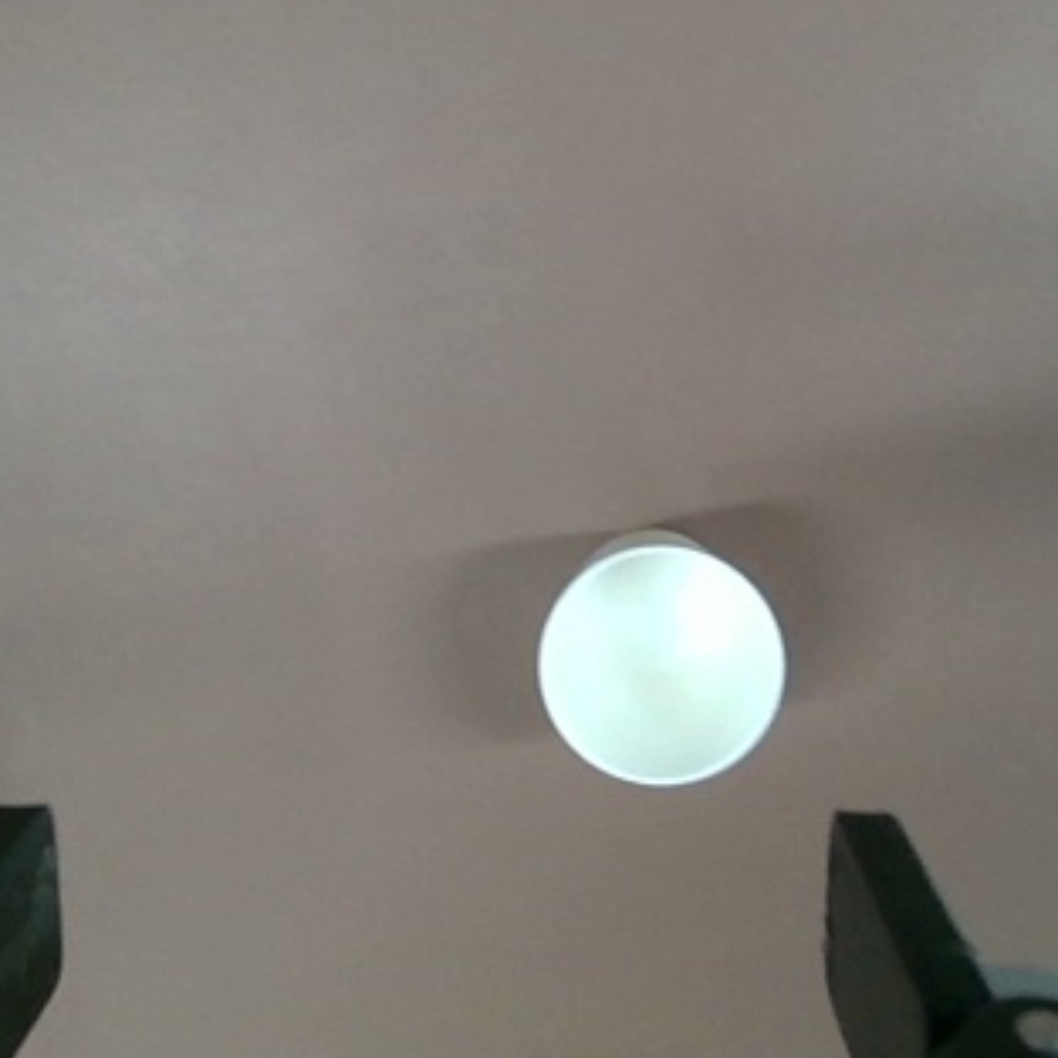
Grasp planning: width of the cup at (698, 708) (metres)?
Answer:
0.08
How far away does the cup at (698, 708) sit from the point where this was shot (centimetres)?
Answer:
44
